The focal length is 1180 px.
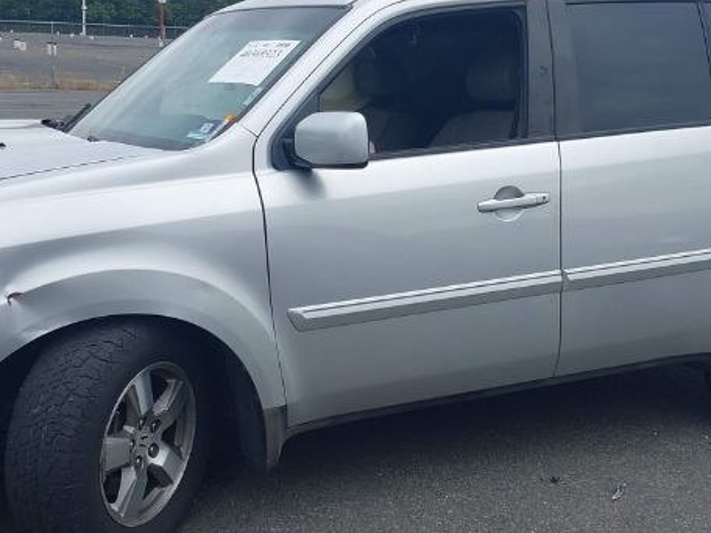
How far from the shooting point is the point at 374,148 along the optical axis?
4.15 metres

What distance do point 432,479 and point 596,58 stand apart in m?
1.72

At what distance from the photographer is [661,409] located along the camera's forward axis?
5.35 metres

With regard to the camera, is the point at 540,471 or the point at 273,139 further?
the point at 540,471

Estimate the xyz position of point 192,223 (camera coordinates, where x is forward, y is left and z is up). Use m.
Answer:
(3.65, 0.50, 0.13)

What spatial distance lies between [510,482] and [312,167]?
58.1 inches

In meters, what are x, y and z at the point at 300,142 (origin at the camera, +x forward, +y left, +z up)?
(3.74, 0.18, 0.39)

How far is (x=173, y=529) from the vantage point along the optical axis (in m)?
3.84

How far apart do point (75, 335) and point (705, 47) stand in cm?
279

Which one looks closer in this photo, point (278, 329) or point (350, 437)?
point (278, 329)

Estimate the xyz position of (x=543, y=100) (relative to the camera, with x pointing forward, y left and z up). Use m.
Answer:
(4.37, -0.69, 0.61)

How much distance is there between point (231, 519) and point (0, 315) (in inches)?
46.2

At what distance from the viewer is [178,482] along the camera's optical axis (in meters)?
3.84

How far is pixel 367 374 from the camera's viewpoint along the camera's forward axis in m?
4.02

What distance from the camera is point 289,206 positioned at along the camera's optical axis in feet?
12.5

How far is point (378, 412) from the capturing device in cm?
415

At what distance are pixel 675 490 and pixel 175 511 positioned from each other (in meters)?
1.87

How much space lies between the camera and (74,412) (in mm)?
3412

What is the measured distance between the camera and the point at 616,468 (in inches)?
181

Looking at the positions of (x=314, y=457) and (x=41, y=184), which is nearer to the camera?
(x=41, y=184)

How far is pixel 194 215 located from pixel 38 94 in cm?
2563
